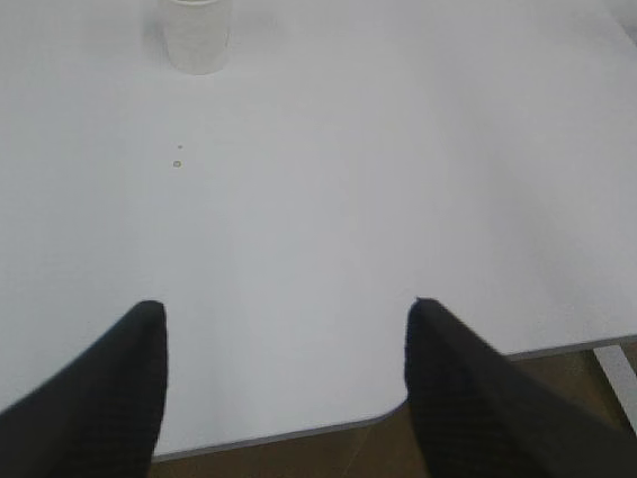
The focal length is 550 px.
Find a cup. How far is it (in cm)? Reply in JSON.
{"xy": [194, 9], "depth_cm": 43.1}
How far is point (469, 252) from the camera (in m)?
0.404
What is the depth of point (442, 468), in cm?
9.8
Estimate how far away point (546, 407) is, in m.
0.077
